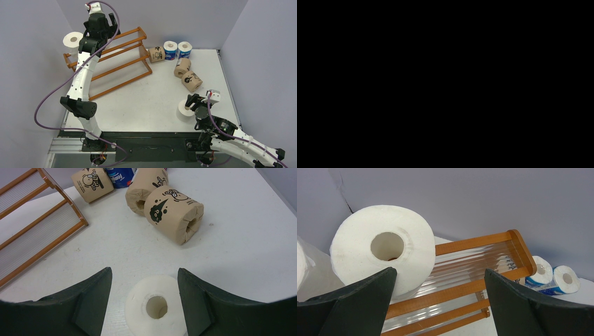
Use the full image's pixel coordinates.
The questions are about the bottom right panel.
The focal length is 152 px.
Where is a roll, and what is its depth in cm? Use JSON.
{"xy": [383, 252], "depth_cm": 18.7}
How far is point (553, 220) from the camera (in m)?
0.429
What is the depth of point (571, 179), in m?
0.318
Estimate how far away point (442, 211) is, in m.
0.499
